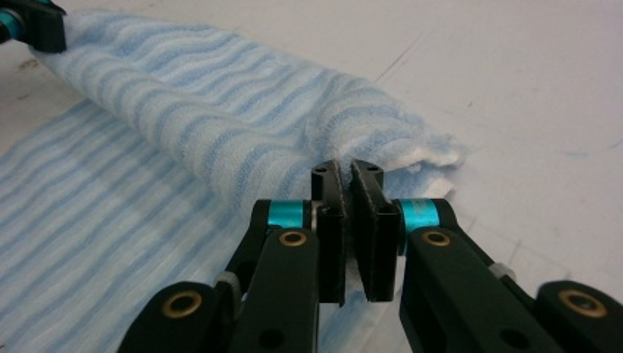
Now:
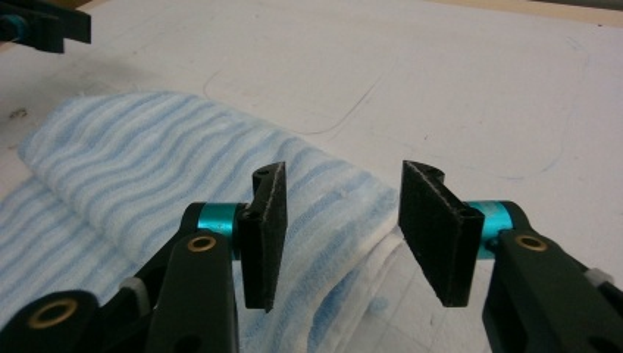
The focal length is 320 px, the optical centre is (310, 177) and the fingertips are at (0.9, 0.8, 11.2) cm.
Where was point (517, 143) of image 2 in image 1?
[580, 115]
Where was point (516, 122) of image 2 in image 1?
[579, 92]
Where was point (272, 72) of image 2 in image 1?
[297, 29]
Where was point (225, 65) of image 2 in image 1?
[247, 20]
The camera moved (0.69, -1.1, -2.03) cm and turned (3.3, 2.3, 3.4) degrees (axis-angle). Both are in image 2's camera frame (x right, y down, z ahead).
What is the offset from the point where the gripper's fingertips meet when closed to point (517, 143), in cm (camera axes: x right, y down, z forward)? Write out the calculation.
In image 1: (580, 115)
Lens distortion: small
With the camera's turn undone = (580, 115) rotated by (-3.3, -2.3, -3.4) degrees = (553, 121)
Disparity in x = 553 - 517 = 36 px
Pixels from centre = 553 - 310 = 243 px
Depth = (focal length × move right - pixels from centre × move ahead) / disparity = (320 × 0.69 - 243 × (-2.03)) / 36 = (220.8 - (-493.29)) / 36 = 714.09 / 36 = 19.8 cm
Right of the camera ≈ 13.0 cm
Down from the camera ≈ -2.1 cm
Offset = (right, down, depth) - fingertips = (13.0, -2.1, 19.8) - (0.9, 0.8, 11.2) = (12.1, -2.9, 8.6) cm
Between the fingers? no
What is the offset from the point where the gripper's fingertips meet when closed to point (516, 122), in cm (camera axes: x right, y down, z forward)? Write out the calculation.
In image 1: (579, 92)
Lens distortion: small
With the camera's turn undone = (579, 92) rotated by (-3.3, -2.3, -3.4) degrees = (549, 99)
Disparity in x = 549 - 516 = 33 px
Pixels from centre = 549 - 310 = 239 px
Depth = (focal length × move right - pixels from centre × move ahead) / disparity = (320 × 0.69 - 239 × (-2.03)) / 33 = (220.8 - (-485.17)) / 33 = 705.97 / 33 = 21.4 cm
Right of the camera = (x - centre x) × depth / focal length = (516 - 310) × 21.4 / 320 = 13.8 cm
Down from the camera = (y - centre y) × depth / focal length = (122 - 177) × 21.4 / 320 = -3.7 cm
Offset = (right, down, depth) - fingertips = (13.8, -3.7, 21.4) - (0.9, 0.8, 11.2) = (12.9, -4.5, 10.2) cm
Between the fingers? no
